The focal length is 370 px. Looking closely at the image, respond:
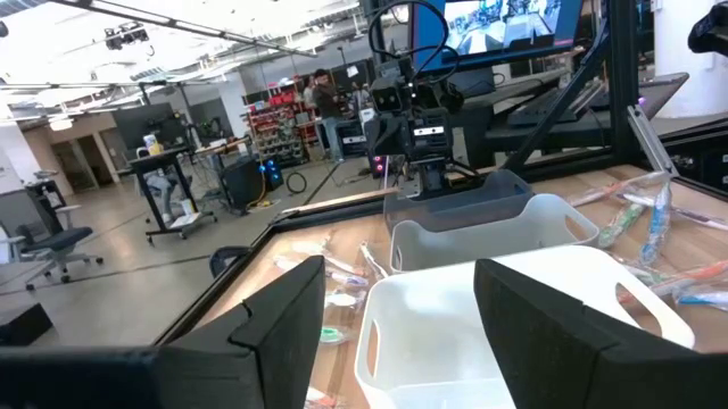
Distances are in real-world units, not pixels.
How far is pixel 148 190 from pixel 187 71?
1875 mm

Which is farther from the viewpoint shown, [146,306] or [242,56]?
[242,56]

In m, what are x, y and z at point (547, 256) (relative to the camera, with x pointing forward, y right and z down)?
(0.304, 0.150, 0.040)

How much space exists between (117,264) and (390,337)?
3.436 m

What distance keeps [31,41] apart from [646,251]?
565.0cm

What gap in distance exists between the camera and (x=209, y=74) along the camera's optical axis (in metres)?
4.622

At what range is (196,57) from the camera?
4481mm

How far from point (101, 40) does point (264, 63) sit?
178.8 cm

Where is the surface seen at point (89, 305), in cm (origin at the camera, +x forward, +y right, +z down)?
(246.0, -187.8, 65.6)

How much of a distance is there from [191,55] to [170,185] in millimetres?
1880

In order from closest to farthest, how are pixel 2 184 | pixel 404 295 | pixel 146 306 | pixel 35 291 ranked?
pixel 404 295
pixel 146 306
pixel 35 291
pixel 2 184

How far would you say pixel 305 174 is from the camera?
4.223 m

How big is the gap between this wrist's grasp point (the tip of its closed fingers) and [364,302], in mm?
361

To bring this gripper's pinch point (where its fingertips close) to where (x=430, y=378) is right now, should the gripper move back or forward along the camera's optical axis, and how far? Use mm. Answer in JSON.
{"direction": "forward", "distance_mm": 217}

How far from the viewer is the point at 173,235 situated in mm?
3299

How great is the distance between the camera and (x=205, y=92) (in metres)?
4.698

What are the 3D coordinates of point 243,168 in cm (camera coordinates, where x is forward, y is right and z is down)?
(362.2, -121.3, -38.8)

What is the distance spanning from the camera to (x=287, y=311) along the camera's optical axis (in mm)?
72

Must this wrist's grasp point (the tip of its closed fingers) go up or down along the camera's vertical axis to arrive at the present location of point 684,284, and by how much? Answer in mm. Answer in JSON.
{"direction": "down", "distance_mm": 49}

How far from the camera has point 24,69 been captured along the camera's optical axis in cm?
406.4

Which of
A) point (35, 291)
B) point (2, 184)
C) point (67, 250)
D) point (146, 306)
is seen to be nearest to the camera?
point (146, 306)

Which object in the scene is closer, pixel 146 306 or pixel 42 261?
pixel 146 306

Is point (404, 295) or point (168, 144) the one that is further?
point (168, 144)

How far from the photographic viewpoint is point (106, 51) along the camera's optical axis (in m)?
4.240

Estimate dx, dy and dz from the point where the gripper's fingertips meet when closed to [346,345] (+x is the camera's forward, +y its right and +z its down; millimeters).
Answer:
(284, -32, 129)

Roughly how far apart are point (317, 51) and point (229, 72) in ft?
3.823

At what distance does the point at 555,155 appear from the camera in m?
0.754
